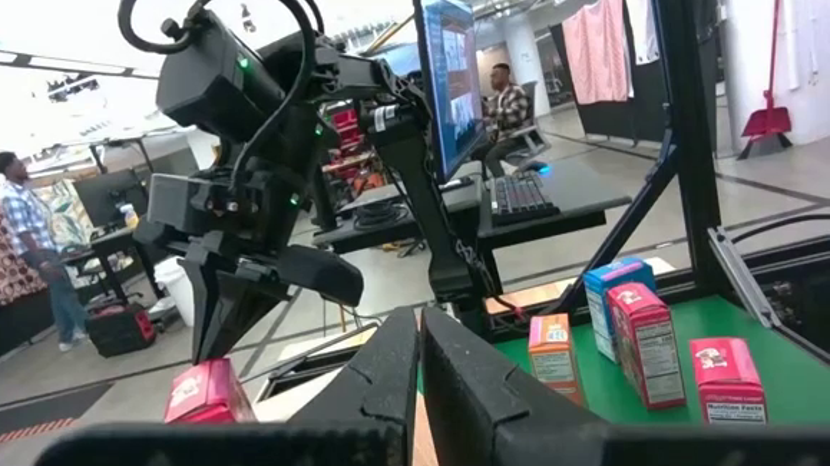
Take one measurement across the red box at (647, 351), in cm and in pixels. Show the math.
Physical span ≈ 14.0 cm
Edges: (634, 283), (659, 408)
Span in pixels = √((659 - 634)² + (408 - 283)²) = 127 px
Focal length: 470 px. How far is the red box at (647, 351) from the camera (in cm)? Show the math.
Depth = focal length · physical span / span in pixels = 470 · 14.0 / 127 = 51.8 cm
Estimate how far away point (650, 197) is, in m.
0.670
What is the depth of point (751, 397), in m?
0.348
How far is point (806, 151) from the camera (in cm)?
356.8
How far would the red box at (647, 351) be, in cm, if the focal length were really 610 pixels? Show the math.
Depth = focal length · physical span / span in pixels = 610 · 14.0 / 127 = 67.2 cm
